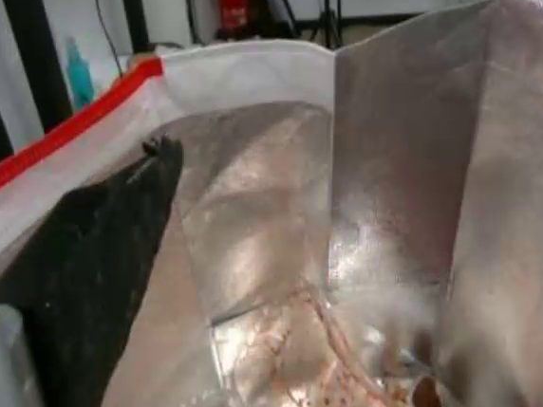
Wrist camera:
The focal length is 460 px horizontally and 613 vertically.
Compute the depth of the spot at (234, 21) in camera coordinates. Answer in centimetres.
roughly 263.0 cm
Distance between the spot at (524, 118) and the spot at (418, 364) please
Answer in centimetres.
roughly 21.0 cm
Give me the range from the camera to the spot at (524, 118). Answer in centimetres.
roughly 27.0 cm
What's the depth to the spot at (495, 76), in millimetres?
roughly 269 mm
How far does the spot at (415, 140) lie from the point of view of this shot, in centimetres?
roughly 29.6 cm
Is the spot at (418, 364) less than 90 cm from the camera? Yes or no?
yes
